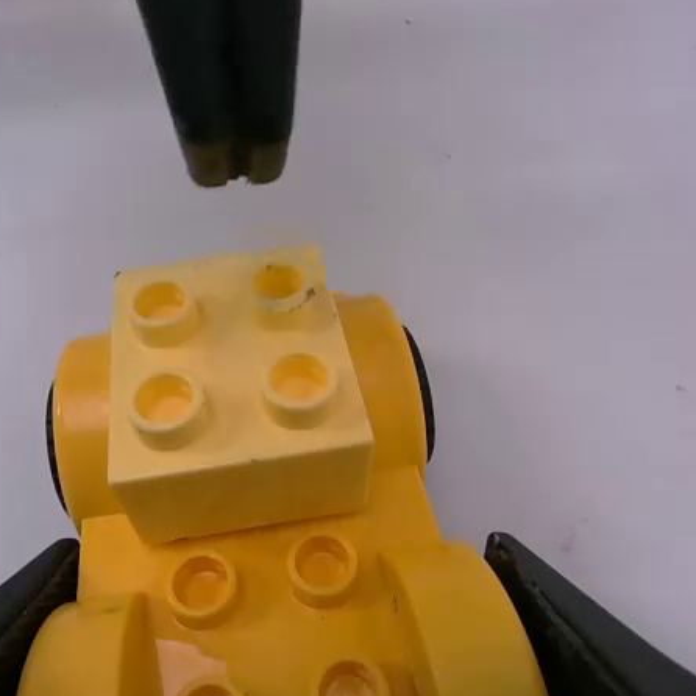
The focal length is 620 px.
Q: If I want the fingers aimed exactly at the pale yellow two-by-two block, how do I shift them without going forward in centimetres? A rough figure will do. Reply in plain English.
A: Roughly 1 centimeter to the left and 3 centimeters up.
